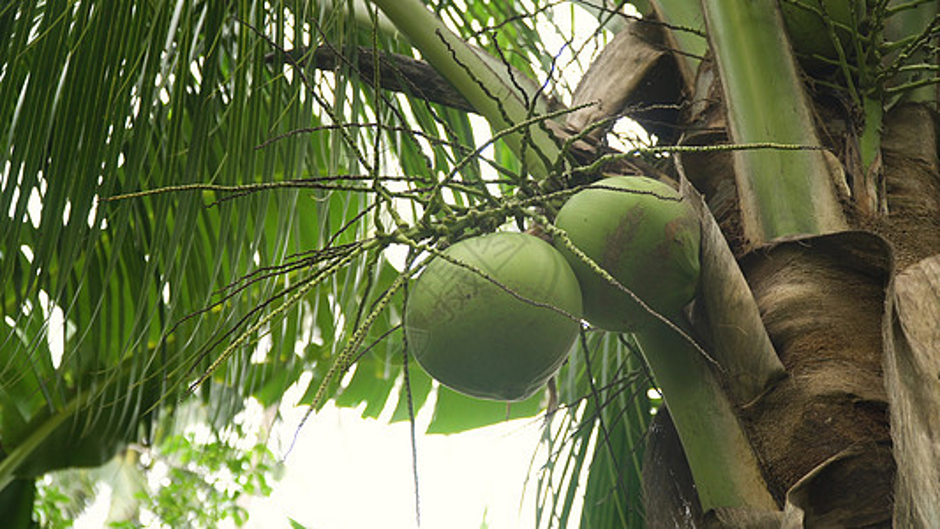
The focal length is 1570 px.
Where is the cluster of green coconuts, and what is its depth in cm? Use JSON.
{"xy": [552, 290], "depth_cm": 177.8}
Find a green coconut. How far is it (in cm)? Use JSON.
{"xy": [492, 316], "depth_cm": 175.9}
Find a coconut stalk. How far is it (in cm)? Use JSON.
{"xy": [704, 424], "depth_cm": 183.3}
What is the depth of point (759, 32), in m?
2.039
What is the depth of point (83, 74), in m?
2.241
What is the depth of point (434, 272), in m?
1.815
